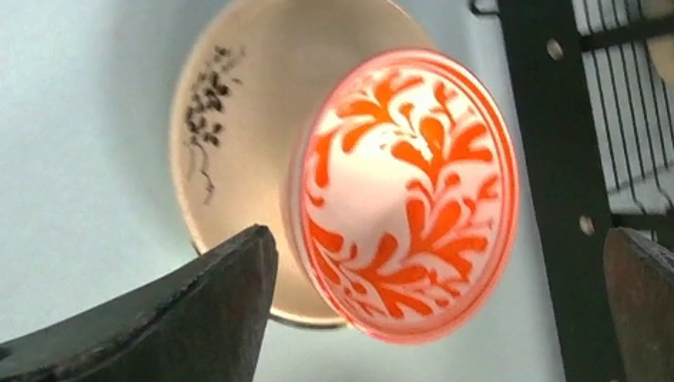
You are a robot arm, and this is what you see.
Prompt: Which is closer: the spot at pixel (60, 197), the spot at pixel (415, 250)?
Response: The spot at pixel (60, 197)

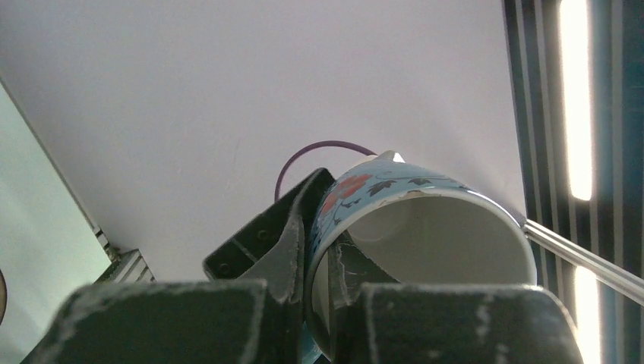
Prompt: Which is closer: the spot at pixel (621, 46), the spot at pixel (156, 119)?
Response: The spot at pixel (156, 119)

